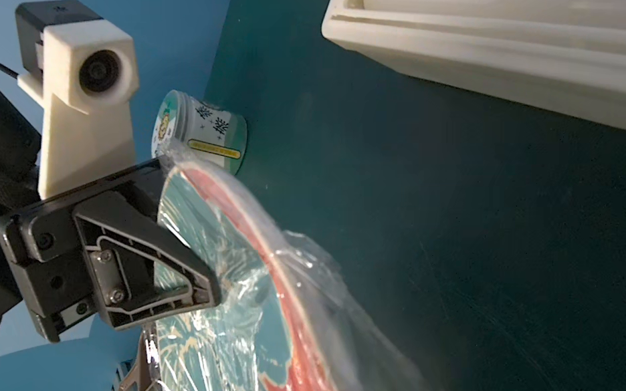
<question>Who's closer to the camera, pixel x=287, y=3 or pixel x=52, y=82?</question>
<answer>pixel x=52, y=82</answer>
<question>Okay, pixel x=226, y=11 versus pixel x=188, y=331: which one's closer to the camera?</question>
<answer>pixel x=188, y=331</answer>
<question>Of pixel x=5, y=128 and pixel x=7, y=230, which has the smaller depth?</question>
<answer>pixel x=7, y=230</answer>
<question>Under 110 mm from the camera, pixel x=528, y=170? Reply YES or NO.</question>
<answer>NO</answer>
